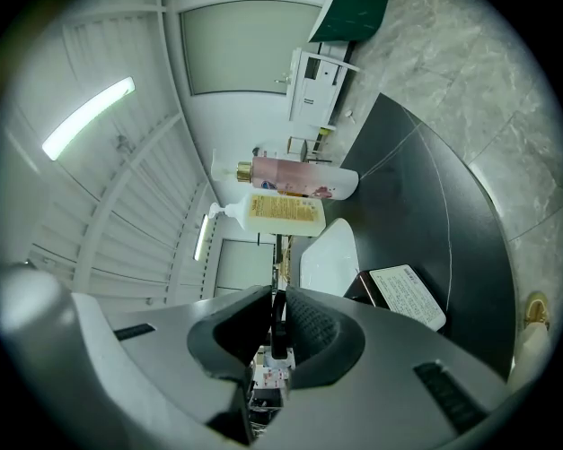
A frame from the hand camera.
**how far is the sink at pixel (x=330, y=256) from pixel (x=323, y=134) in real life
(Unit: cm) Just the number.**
274

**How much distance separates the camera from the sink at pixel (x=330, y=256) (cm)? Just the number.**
33

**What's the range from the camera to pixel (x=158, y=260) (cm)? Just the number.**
198

